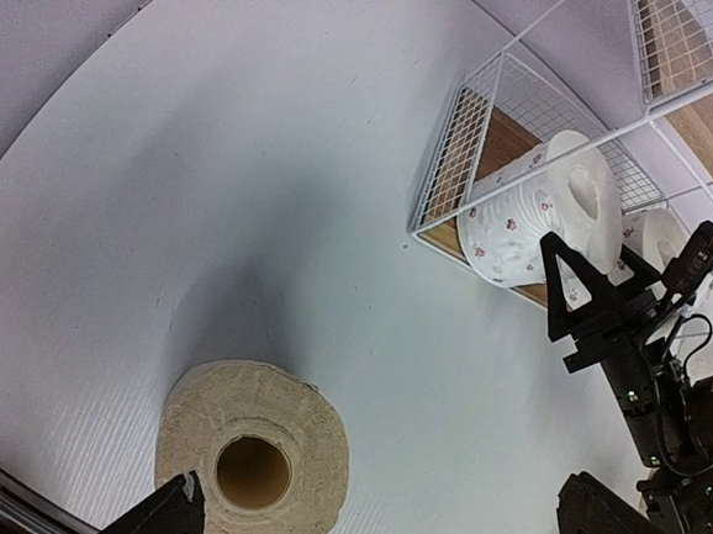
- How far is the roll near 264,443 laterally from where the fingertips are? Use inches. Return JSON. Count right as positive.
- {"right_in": -2.5}
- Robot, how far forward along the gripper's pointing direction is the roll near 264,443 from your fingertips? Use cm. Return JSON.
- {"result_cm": 9.5}
